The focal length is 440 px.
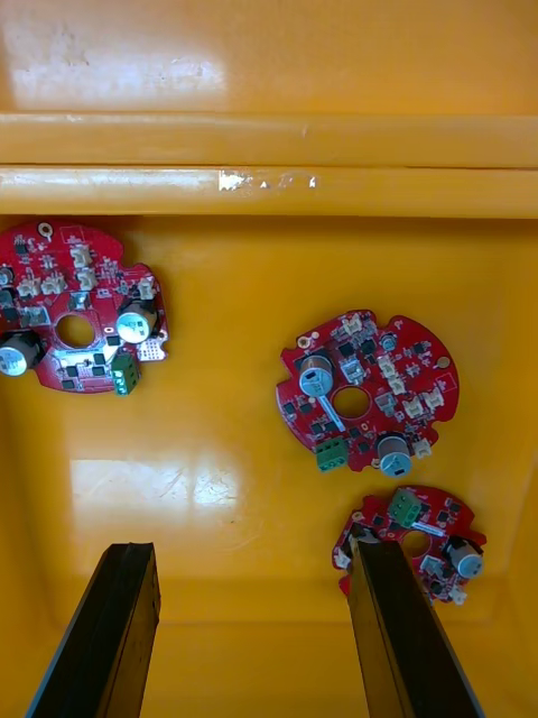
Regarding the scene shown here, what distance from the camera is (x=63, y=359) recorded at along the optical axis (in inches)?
8.80

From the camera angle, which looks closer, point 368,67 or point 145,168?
point 145,168

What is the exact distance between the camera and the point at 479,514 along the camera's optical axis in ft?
0.872

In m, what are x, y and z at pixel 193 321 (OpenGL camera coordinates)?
(-0.033, 0.013, -0.223)

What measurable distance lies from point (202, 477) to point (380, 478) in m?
0.104

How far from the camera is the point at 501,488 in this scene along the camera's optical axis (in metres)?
0.259

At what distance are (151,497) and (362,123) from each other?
223 mm

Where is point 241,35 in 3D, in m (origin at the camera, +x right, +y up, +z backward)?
(-0.007, 0.130, -0.181)

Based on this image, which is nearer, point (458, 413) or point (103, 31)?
point (103, 31)

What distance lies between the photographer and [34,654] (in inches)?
10.81

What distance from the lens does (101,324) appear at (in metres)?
0.214

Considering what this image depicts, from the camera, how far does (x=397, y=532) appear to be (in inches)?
10.38

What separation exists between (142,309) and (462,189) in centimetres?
13.6

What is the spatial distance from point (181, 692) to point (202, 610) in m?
0.045

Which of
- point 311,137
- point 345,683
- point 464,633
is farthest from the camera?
point 464,633

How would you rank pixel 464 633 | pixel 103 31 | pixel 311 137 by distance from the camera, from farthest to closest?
pixel 464 633, pixel 103 31, pixel 311 137

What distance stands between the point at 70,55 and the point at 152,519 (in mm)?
243

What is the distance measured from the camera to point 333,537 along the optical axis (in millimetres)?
272

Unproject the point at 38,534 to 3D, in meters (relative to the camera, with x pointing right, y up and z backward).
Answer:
(-0.136, -0.116, -0.270)

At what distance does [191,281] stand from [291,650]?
0.247 metres

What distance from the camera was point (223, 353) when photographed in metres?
0.229

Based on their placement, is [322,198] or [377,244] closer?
[322,198]

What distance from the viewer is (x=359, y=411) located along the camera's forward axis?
0.237m
